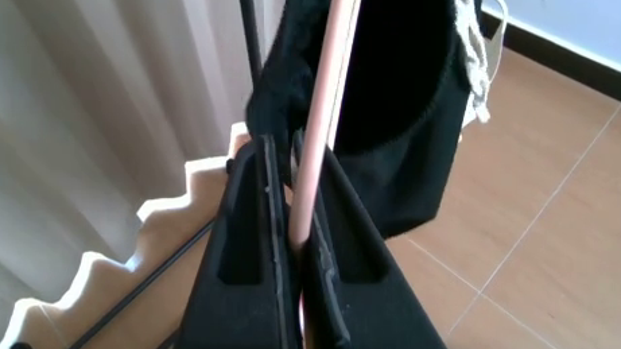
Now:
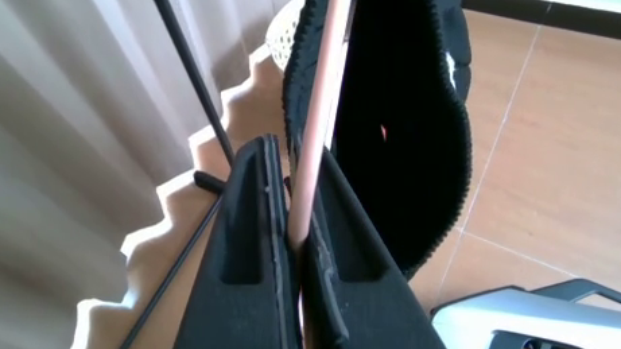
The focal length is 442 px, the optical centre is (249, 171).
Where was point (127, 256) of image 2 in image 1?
[141, 220]
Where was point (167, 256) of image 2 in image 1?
[180, 232]
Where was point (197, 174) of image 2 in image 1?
[228, 162]
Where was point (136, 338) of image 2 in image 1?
[130, 303]
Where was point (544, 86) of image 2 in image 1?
[609, 169]
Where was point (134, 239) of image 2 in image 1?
[151, 205]
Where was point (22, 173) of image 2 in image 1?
[65, 117]
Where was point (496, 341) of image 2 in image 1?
out of view
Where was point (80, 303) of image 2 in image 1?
[85, 254]
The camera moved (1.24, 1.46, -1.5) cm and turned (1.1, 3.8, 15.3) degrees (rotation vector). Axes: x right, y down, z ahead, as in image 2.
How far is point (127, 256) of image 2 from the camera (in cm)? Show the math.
Same point in image 1: (141, 220)
Lens distortion: small
With the camera's turn undone = (141, 220) rotated by (-1.1, -3.8, -15.3) degrees = (128, 261)
Parallax in y = 261 − 256 = 5 px, too small to triangulate
Depth by eye ≈ 132.9 cm
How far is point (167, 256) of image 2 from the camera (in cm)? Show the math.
Same point in image 1: (180, 232)
Lens distortion: small
With the camera's turn undone = (180, 232) rotated by (-1.1, -3.8, -15.3) degrees = (170, 262)
Parallax in y = 262 − 256 = 6 px, too small to triangulate
Depth by eye ≈ 131.1 cm
